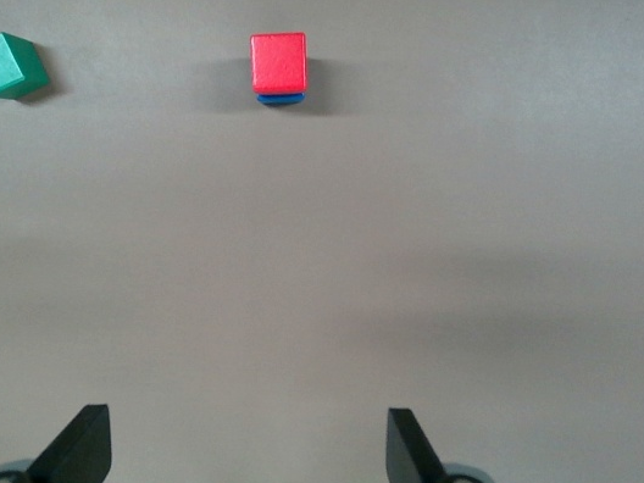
Question: If the image's left-right axis were kept as is, which side of the green cube near x=6, y=66 would the red block near x=277, y=51 be on: left or right?
Answer: Right.

Question: In this photo, which way should my eyes move to go from the green cube near x=6, y=66 to the blue block near x=266, y=99, left or right?
Answer: Right.

